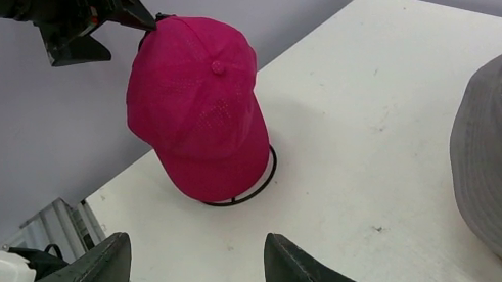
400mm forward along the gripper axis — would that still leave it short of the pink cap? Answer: no
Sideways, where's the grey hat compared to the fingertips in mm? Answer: I'd say 245mm to the right.
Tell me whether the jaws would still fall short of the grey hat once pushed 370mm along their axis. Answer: no
